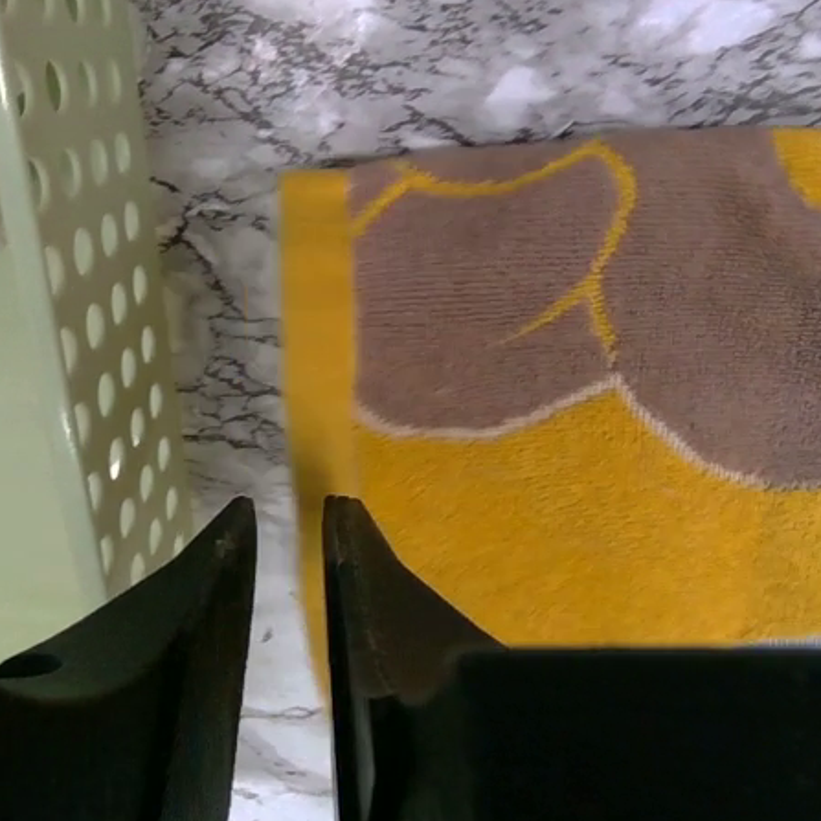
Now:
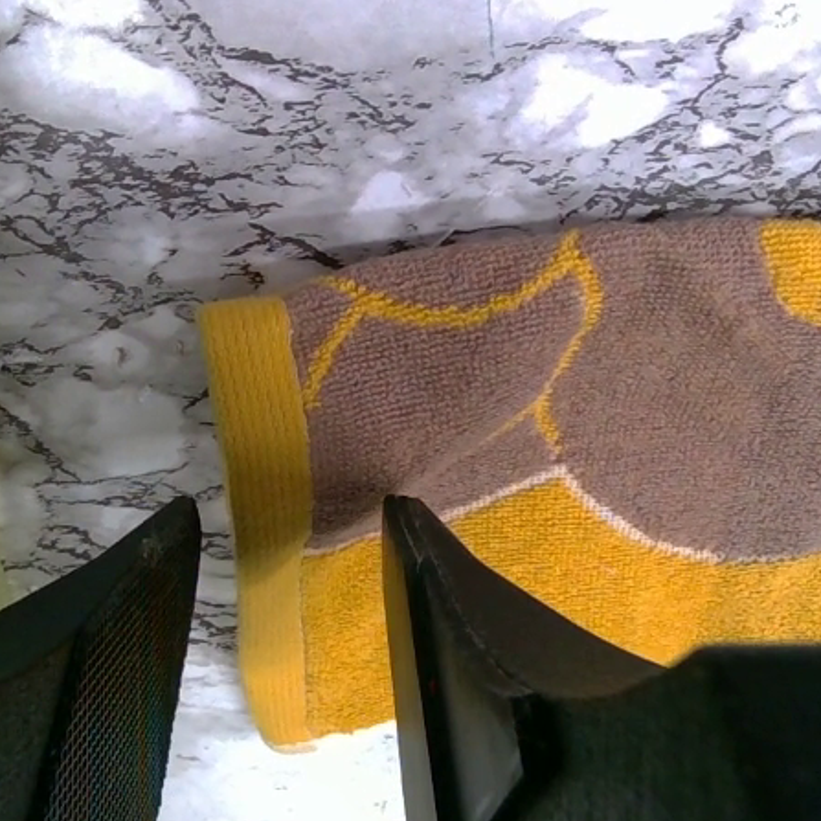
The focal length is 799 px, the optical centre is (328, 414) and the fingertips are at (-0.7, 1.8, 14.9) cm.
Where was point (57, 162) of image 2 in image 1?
[262, 45]
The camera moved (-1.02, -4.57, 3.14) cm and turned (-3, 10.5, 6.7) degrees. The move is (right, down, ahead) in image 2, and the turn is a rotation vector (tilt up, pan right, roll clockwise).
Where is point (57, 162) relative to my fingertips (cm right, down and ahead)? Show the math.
In image 1: (262, 45)
Lens distortion: small
Without the rotation = (262, 45) rotated by (3, -10.5, -6.7) degrees = (58, -3)
Parallax in y = -3 − 162 = -165 px
Pixels from centre = -3 − 414 = -417 px
Depth = (focal length × move down − pixels from centre × move ahead) / parallax = (799 × (-4.57) − (-417) × 3.14) / (-165) = (-3651.43 − (-1309.38)) / (-165) = -2342.05 / (-165) = 14.2 cm
Right of the camera = (x − centre x) × depth / focal length = (57 − 328) × 14.2 / 799 = -4.8 cm
Down from the camera = (y − centre y) × depth / focal length = (162 − 414) × 14.2 / 799 = -4.5 cm
Offset = (right, down, depth) − fingertips = (-4.8, -4.5, 14.2) − (-0.7, 1.8, 14.9) = (-4.1, -6.3, -0.7) cm
Between the fingers? no
